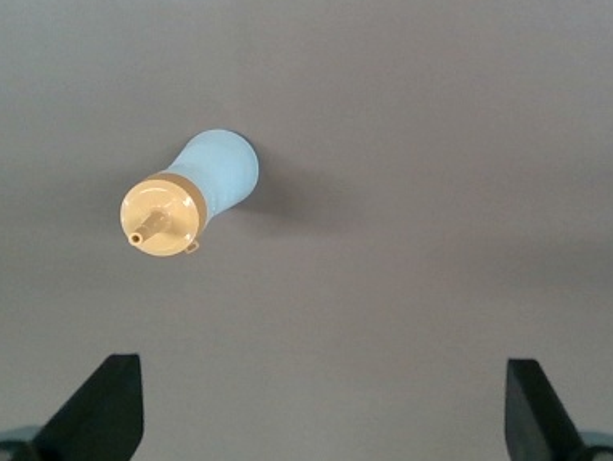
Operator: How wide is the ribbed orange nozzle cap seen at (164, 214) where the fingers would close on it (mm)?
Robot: About 56 millimeters.
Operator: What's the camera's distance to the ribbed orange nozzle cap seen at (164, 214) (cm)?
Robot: About 40.6 centimeters.
